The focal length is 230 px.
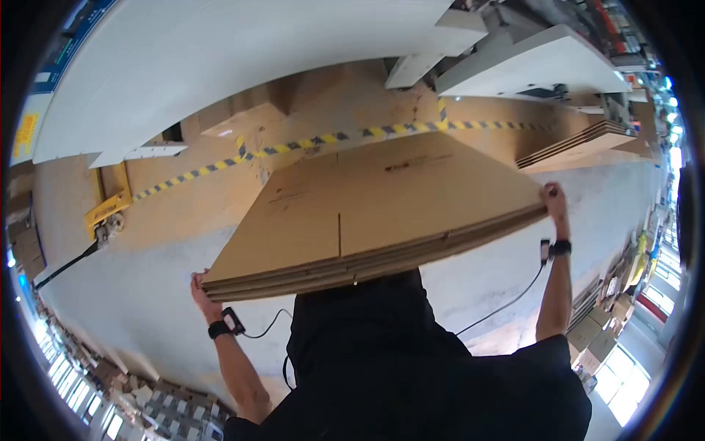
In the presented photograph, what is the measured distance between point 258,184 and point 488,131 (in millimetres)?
1453

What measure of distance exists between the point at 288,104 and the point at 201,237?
1.025 m

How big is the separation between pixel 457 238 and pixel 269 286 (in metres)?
0.418

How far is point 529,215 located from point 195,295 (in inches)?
34.18

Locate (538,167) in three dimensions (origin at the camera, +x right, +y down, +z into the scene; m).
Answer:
(1.105, -0.295, 0.958)

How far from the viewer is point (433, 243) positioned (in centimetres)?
44.7

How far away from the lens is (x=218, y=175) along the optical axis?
118.6 cm

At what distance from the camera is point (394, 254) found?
451mm

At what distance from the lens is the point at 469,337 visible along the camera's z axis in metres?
1.660

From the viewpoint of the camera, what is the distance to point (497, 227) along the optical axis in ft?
1.430

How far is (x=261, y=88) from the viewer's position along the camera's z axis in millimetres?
773

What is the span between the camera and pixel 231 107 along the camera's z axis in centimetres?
75.8

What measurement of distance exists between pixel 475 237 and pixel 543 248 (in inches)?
8.07

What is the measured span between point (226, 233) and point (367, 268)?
3.844 ft

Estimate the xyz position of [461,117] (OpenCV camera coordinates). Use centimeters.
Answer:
(75.0, -67.7, 128.9)

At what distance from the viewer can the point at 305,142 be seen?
1.189m

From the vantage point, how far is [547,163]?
3.116ft

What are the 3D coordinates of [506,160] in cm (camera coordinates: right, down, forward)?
(88.2, -32.2, 102.3)
